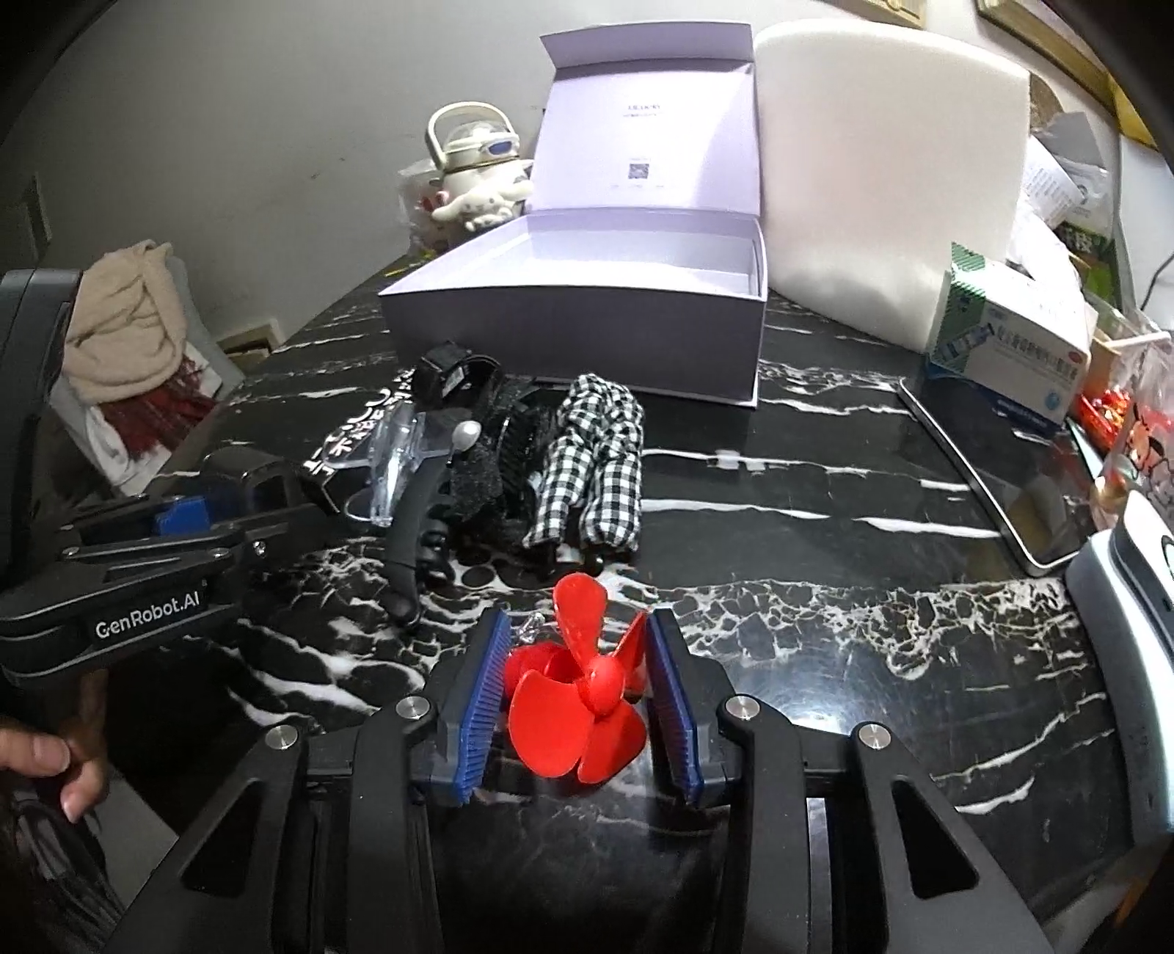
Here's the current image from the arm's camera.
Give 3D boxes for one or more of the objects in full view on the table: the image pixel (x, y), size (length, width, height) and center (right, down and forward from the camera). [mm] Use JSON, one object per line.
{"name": "black and white checkered scrunchie", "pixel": [593, 464], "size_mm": [82, 35, 30], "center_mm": [4, -5, 173]}

